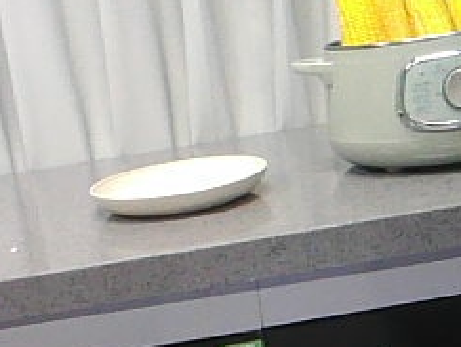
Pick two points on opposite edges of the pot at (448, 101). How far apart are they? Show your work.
Real size ≈ 12.4 cm
Opposite edges: (437, 37), (459, 161)
Size in the image = √((459 - 437)² + (161 - 37)²) = 126 px
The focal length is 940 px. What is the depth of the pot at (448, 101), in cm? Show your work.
Depth = focal length × real size / size in the image = 940 × 12.4 / 126 = 92.5 cm
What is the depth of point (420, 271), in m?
0.87
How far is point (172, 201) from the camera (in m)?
0.95
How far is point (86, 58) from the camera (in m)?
1.43
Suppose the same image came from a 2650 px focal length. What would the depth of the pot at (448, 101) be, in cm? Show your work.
Depth = focal length × real size / size in the image = 2650 × 12.4 / 126 = 260.8 cm
